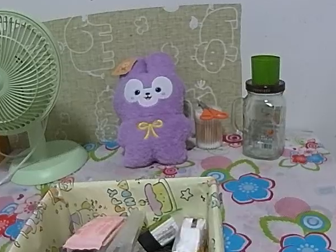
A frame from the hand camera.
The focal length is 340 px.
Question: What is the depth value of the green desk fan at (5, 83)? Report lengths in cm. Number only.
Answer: 46.4

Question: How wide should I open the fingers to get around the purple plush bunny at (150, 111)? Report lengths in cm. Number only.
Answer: 12.8

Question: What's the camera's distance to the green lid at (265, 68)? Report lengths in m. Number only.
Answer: 0.573

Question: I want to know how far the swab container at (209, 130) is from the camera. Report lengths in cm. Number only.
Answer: 67.4

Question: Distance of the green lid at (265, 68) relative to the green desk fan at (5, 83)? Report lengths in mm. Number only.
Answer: 435

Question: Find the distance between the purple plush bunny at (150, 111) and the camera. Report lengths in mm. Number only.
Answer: 612

